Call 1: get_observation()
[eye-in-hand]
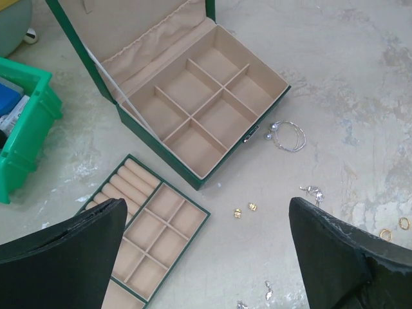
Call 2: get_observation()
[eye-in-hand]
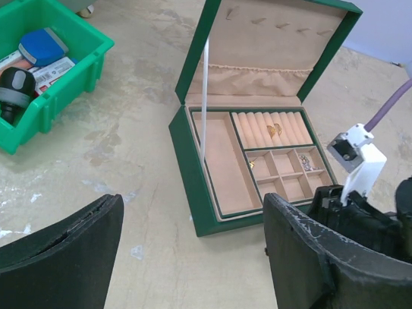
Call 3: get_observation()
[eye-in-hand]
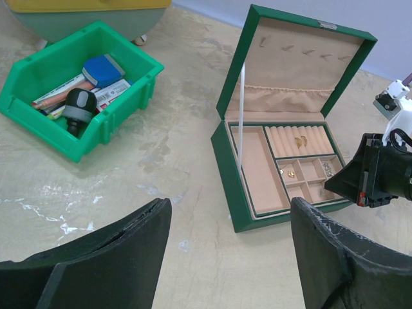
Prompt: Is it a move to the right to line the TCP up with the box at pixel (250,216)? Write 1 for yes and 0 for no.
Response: 1

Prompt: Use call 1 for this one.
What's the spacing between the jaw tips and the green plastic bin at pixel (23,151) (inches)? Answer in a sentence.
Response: The gap from the gripper tips to the green plastic bin at pixel (23,151) is around 13.4 inches.

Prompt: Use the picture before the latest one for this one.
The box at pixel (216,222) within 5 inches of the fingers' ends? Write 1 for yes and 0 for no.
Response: 0

